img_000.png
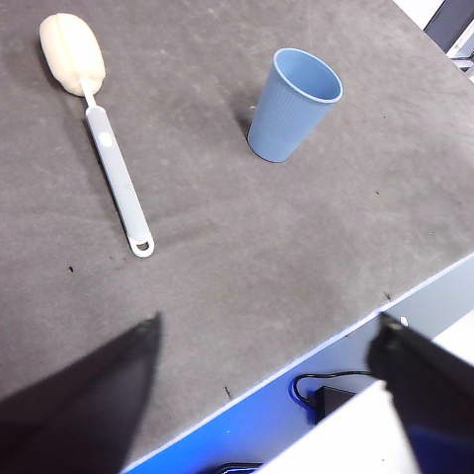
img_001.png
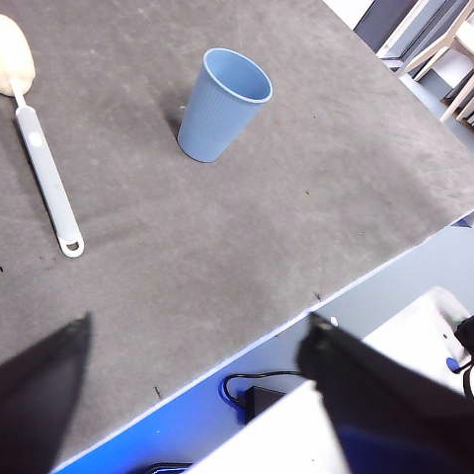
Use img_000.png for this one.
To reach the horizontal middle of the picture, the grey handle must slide right.
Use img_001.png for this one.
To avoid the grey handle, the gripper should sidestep right.
